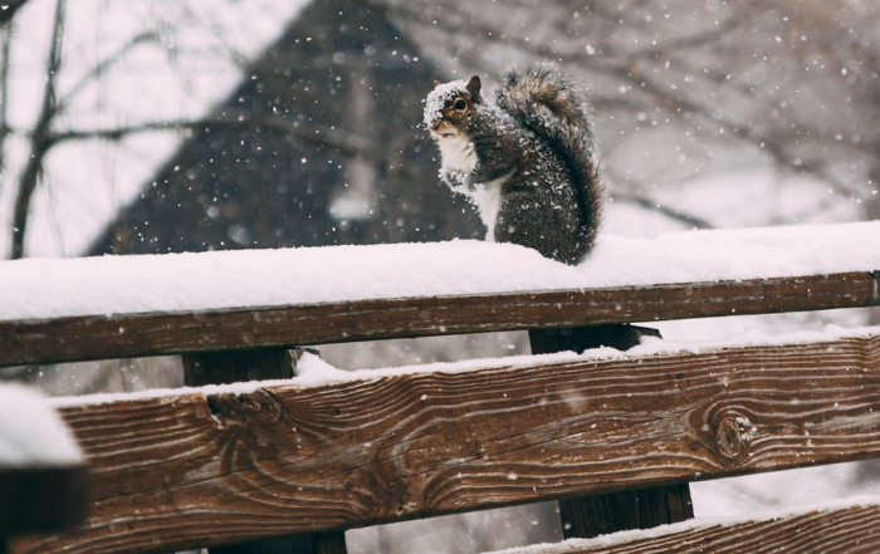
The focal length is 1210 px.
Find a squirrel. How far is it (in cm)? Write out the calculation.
Pixel: (523, 160)
Opposite edges: (465, 82), (588, 250)
Size in the image = √((588 − 465)² + (250 − 82)²) = 208 px
True size ≈ 20.5 cm
Distance from the camera = focal length × true size / size in the image = 1210 × 20.5 / 208 = 119.3 cm
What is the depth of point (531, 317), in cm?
89.6
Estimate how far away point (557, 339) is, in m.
0.96
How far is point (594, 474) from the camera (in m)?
0.89
